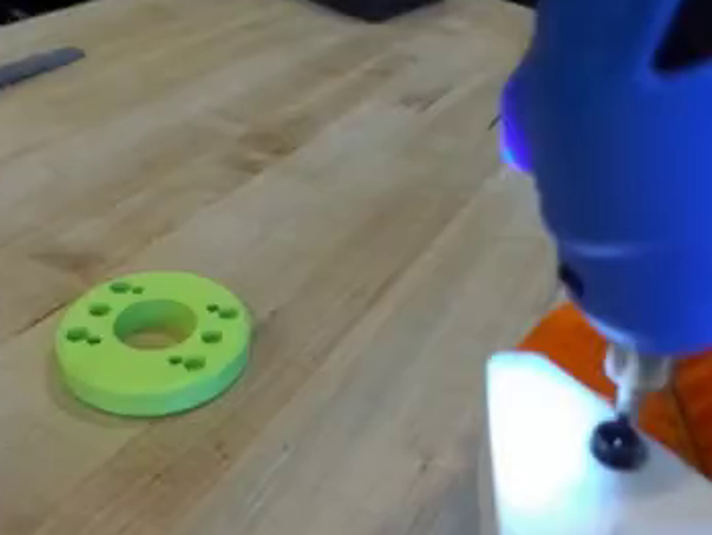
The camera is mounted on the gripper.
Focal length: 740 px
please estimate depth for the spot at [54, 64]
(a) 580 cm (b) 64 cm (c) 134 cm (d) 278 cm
b
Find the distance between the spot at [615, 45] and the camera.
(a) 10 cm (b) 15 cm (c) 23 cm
a
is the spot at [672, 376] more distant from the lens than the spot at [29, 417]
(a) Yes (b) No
b
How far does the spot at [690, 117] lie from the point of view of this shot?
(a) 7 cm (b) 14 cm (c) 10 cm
c
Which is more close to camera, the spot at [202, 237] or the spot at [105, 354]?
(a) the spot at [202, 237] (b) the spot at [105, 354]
b
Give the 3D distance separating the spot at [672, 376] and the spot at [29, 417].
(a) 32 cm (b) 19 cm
a
